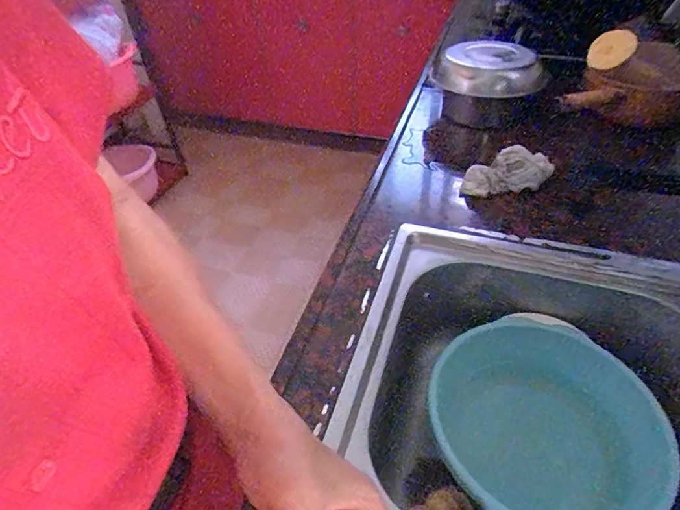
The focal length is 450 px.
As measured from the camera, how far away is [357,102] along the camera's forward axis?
1.810 metres

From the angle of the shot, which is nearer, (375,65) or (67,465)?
(67,465)

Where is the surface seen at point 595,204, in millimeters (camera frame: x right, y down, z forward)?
(351, -70, 618)

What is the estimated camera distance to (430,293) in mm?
625

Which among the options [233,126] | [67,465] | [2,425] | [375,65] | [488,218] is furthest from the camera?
[233,126]

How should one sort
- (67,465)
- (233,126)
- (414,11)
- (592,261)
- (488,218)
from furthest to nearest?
(233,126), (414,11), (488,218), (592,261), (67,465)

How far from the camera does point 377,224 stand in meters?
0.668

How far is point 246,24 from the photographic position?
73.28 inches

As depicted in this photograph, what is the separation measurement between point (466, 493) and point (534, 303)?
26.5cm

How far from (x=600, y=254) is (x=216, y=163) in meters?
1.773

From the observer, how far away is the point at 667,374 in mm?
533

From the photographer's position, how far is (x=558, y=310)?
60.4 cm

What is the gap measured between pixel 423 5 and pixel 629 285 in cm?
117.6

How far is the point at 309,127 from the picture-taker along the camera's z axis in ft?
6.289

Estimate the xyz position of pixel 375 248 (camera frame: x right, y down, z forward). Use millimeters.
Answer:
(49, -9, 624)

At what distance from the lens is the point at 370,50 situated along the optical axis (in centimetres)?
166.5

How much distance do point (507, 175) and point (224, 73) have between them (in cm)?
158.4

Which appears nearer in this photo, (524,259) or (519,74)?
(524,259)

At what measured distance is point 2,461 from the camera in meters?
0.181

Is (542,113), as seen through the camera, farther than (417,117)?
No

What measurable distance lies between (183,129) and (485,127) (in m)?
1.465

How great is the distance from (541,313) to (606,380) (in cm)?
11.1

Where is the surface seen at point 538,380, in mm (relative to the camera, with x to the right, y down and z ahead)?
(252, 160, 574)
